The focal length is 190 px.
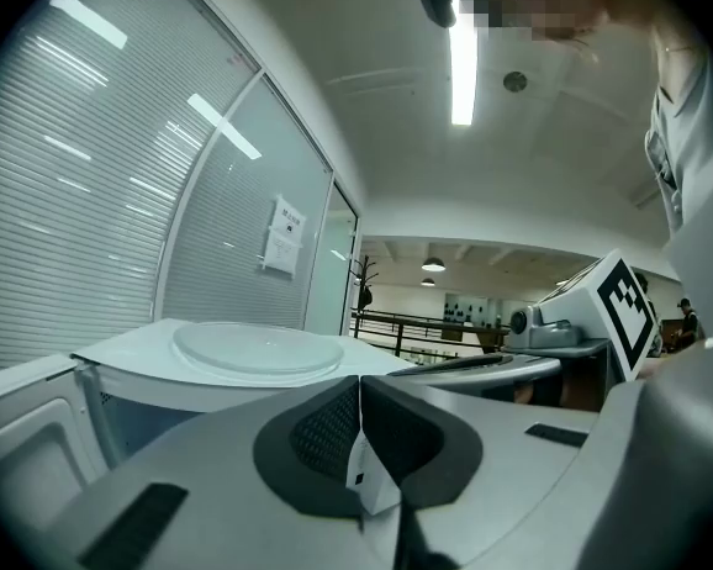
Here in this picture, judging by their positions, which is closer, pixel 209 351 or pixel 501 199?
pixel 209 351

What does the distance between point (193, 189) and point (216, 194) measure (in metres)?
0.118

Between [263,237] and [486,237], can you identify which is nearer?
[263,237]

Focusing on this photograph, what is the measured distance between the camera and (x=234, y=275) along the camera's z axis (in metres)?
0.850

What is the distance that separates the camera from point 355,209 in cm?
227.5

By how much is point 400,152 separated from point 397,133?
320 millimetres

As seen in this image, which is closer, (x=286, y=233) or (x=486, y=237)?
(x=286, y=233)

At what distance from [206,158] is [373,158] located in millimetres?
2600

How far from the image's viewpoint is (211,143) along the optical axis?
587 mm

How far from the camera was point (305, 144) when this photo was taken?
1.202 meters

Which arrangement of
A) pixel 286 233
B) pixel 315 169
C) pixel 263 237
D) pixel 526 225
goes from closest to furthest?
pixel 263 237 < pixel 286 233 < pixel 315 169 < pixel 526 225

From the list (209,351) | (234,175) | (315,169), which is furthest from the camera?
(315,169)

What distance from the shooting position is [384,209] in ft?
8.151

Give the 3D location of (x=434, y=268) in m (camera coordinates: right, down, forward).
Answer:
(1.626, -0.346, 3.687)

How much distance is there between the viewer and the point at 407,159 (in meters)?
2.486

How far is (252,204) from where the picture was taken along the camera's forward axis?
89.1cm

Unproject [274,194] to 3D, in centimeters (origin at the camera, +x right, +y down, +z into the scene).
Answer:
(-50.5, -55.9, 102.7)

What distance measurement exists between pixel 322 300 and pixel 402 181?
2045 mm

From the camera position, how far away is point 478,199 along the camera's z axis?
2.118 metres

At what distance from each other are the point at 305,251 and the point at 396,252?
10.938ft

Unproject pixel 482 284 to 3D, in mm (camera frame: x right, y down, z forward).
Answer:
(3197, -13, 4186)

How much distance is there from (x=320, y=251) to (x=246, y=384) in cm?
152.7

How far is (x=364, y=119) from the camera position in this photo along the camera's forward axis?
6.367 feet
